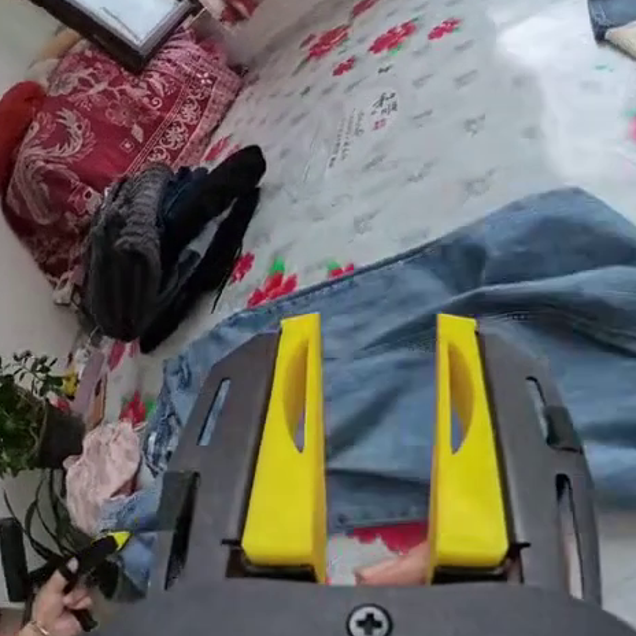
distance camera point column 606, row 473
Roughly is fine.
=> 0.24 metres
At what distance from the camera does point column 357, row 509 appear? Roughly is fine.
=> 0.41 metres
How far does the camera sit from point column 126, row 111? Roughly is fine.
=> 1.34 metres
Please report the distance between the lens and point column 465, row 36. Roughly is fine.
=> 0.69 metres
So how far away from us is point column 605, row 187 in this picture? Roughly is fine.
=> 0.37 metres
